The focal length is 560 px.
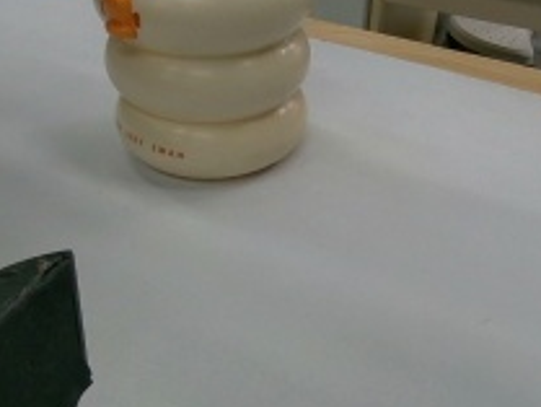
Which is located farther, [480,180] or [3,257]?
[480,180]

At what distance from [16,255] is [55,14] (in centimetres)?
31.5

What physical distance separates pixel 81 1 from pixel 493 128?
38.1 cm

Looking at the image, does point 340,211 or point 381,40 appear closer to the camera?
point 340,211

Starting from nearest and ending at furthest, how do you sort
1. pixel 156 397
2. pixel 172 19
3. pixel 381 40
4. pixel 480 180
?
pixel 156 397
pixel 172 19
pixel 480 180
pixel 381 40

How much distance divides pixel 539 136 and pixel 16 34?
39.0 centimetres

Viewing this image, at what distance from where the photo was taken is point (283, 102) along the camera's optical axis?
0.929 ft

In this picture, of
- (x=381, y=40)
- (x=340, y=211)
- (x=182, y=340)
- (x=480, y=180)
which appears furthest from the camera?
(x=381, y=40)

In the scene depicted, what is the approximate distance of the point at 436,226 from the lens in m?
0.266

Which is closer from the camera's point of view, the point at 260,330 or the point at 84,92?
the point at 260,330

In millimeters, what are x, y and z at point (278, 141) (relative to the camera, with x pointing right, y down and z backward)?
(4, -32, -292)

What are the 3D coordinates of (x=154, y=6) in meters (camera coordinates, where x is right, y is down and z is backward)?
(-0.047, -0.080, -0.237)

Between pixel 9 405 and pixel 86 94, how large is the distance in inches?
13.02

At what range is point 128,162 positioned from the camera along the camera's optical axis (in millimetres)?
309

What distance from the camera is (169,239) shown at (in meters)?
0.258

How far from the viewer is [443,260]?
246 mm

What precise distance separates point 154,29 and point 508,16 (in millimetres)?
1326

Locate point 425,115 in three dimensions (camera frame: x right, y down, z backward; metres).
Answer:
(0.099, -0.055, -0.355)

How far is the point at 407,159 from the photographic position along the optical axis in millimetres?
314

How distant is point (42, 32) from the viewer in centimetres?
46.2

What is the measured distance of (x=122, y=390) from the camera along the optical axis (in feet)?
0.634

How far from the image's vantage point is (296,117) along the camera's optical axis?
0.300 m
